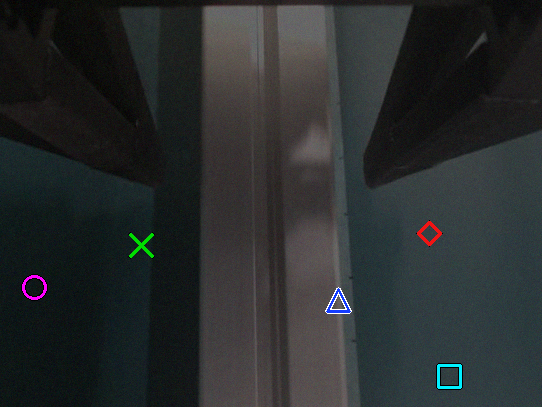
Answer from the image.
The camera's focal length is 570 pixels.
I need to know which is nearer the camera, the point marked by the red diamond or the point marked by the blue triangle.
The point marked by the blue triangle is nearer.

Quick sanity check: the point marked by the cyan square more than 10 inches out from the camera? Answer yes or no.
no

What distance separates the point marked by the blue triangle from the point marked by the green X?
Around 3.4 inches.

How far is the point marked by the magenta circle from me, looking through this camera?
That's 6.8 inches.

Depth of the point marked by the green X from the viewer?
Around 6.9 inches.

